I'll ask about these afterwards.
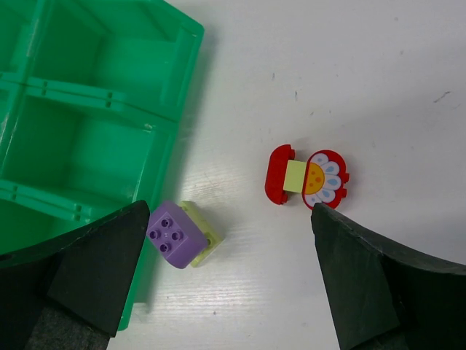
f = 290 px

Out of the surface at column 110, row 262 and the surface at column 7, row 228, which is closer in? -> surface at column 110, row 262
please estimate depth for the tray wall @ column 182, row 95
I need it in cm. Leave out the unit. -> 33.3
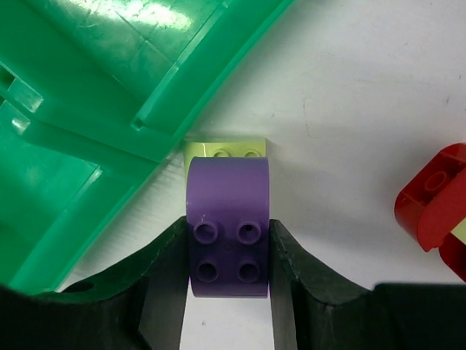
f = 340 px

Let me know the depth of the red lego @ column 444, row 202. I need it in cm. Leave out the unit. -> 17.1
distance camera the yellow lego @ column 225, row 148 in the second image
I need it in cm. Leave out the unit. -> 19.8
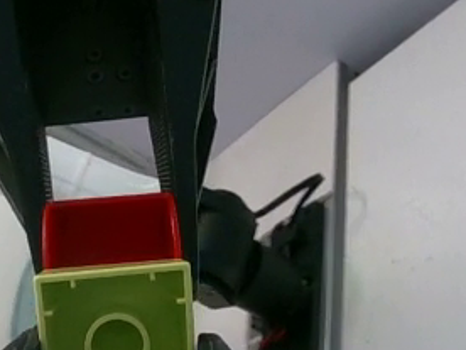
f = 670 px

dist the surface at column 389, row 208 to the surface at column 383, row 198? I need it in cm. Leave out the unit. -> 1.4
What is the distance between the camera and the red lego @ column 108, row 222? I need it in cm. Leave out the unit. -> 16.1
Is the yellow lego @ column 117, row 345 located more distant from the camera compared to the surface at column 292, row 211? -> No.
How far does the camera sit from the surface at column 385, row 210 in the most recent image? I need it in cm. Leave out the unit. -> 60.3
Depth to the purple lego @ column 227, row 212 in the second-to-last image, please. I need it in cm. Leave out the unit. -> 13.2
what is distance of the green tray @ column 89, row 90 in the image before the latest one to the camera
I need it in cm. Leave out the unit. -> 15.4
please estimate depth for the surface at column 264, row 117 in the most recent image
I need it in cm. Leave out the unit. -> 87.5
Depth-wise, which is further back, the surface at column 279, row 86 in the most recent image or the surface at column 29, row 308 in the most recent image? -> surface at column 29, row 308 in the most recent image
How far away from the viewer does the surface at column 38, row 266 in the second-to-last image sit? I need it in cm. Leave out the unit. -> 18.6
